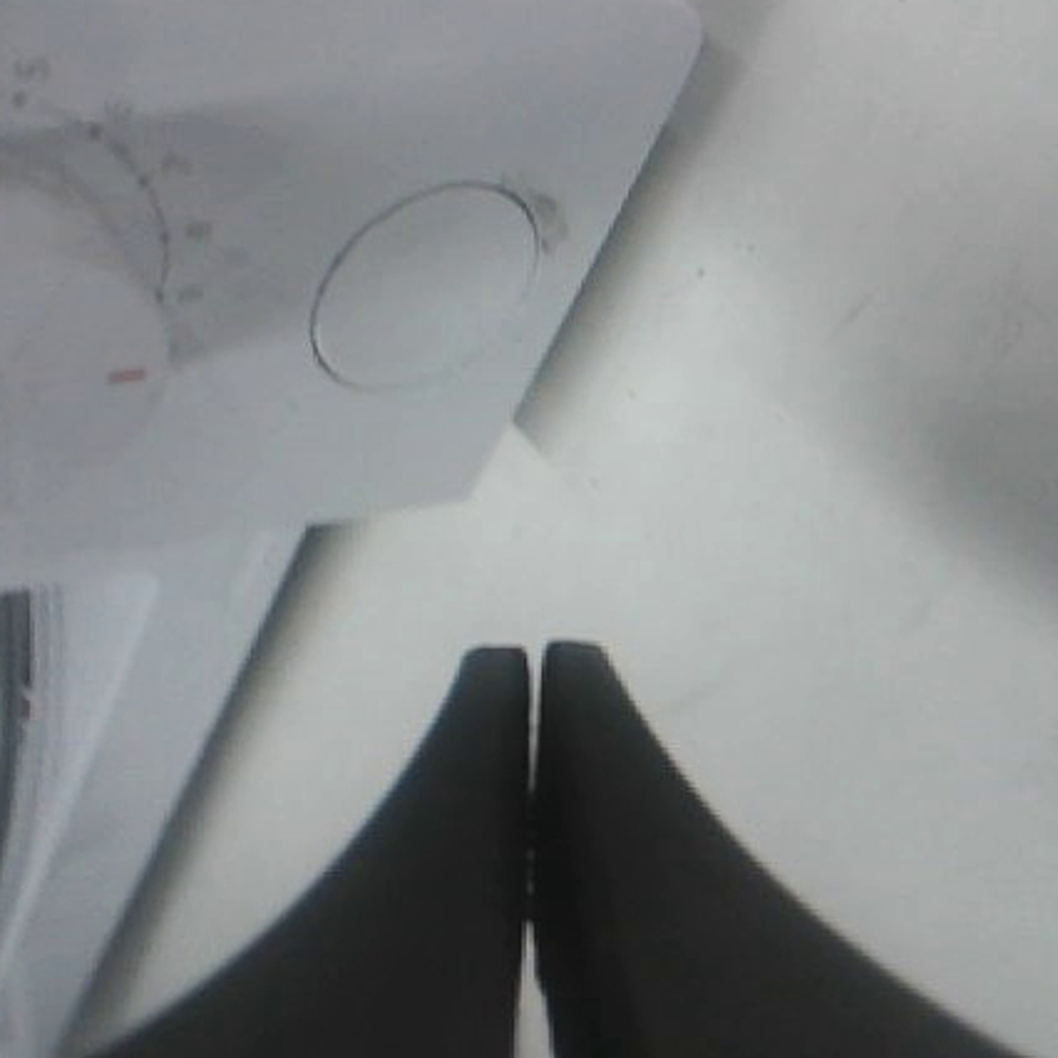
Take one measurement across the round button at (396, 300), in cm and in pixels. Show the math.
Actual span ≈ 3.4 cm
Endpoints: (313, 345), (532, 227)
Span in the image = √((532 - 313)² + (345 - 227)²) = 249 px
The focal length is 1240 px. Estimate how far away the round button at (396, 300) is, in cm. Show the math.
Distance from the camera = focal length × actual span / span in the image = 1240 × 3.4 / 249 = 16.9 cm
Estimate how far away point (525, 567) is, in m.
0.226
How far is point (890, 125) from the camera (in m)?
0.166
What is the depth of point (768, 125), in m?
0.182
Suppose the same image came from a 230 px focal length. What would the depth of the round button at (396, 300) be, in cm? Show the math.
Distance from the camera = focal length × actual span / span in the image = 230 × 3.4 / 249 = 3.1 cm
